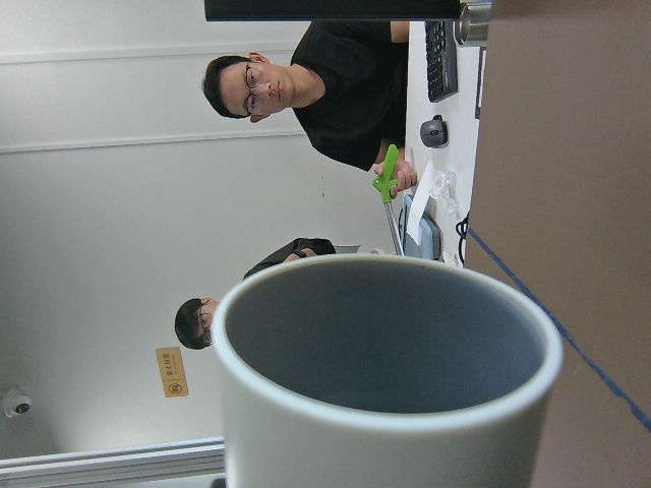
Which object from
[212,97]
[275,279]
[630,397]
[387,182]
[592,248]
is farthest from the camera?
[212,97]

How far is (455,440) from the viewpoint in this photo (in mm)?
87

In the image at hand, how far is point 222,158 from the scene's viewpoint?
2.505 m

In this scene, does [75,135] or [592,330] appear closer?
[592,330]

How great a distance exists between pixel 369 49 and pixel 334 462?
4.556ft

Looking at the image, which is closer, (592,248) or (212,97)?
(592,248)

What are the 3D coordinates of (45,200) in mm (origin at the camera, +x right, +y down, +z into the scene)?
(-1483, -219, 2473)

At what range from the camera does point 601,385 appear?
1.437ft

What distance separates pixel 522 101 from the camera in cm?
53.3

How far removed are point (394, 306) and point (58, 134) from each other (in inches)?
104.54

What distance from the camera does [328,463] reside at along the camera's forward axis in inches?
3.47

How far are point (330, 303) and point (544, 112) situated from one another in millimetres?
439

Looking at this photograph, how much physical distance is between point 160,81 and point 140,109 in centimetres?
17.1

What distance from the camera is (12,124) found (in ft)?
7.579

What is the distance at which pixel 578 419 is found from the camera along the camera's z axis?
18.81 inches

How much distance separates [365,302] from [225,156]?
246.5 cm

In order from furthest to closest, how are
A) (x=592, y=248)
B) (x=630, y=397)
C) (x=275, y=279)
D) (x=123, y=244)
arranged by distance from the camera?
(x=123, y=244) > (x=592, y=248) > (x=630, y=397) > (x=275, y=279)

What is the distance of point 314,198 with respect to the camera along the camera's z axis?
2.657 m

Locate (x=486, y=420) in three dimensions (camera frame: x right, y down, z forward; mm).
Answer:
(31, 34, 91)

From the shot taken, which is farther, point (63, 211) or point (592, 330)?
point (63, 211)

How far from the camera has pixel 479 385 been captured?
14.0cm

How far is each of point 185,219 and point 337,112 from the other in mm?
1445

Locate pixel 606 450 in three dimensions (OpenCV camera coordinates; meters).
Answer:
(0.261, 0.195, 0.437)
